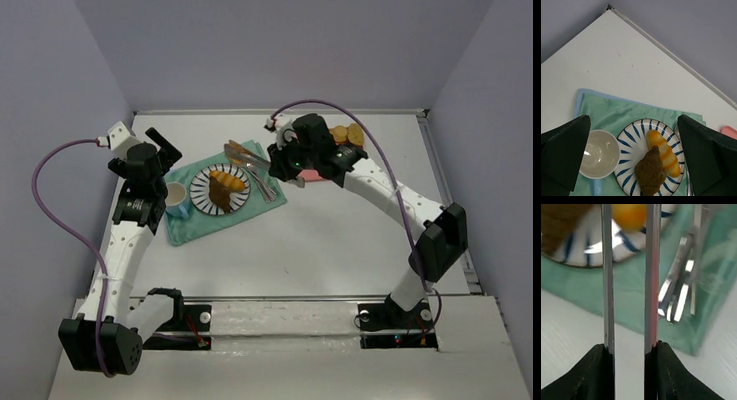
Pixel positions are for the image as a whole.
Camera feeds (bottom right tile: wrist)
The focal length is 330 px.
Input: Along the camera's optical axis, how much farther is the spot at pixel (735, 282) than the spot at pixel (599, 387) (inches)? Leave out the unit.
Output: 9.2
Input: What's the depth to the spot at pixel (708, 327) (inches)? Leave out the unit.
Output: 13.5
Input: How far apart are the spot at pixel (723, 313) and the spot at pixel (599, 387) in real space, point to point (inches)? Leave out the unit.
Output: 10.1
